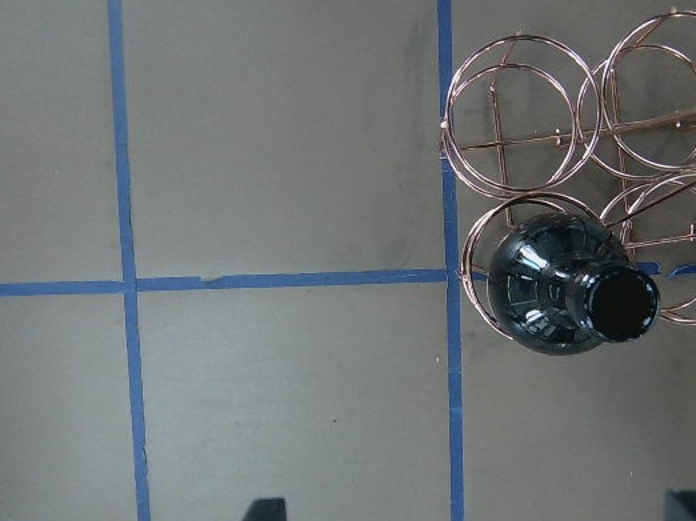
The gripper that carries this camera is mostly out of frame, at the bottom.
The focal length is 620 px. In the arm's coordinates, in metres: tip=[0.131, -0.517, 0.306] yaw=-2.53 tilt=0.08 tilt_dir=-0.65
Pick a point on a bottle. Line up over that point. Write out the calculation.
Bottle: pixel (543, 272)
Spot straight below the gripper: (453, 348)
Offset right in the picture ≈ 0.039 m
Offset up in the picture ≈ 0.059 m
Picture right, in the arm's axes = (cos(yaw), sin(yaw)) = (cos(-2.53), sin(-2.53)) = (-0.819, -0.574)
Picture up, in the arm's axes = (-sin(yaw), cos(yaw)) = (0.574, -0.819)
Move = offset right * picture right + offset up * picture up = 0.039 * (-0.819, -0.574) + 0.059 * (0.574, -0.819) = (0.002, -0.071) m
Target = tip + move = (0.131, -0.517) + (0.002, -0.071) = (0.133, -0.588) m
Length of the move = sqrt(0.002^2 + (-0.071)^2) = 0.071 m
Already lined up (within 0.02 m)? 0.071 >= 0.02, so no
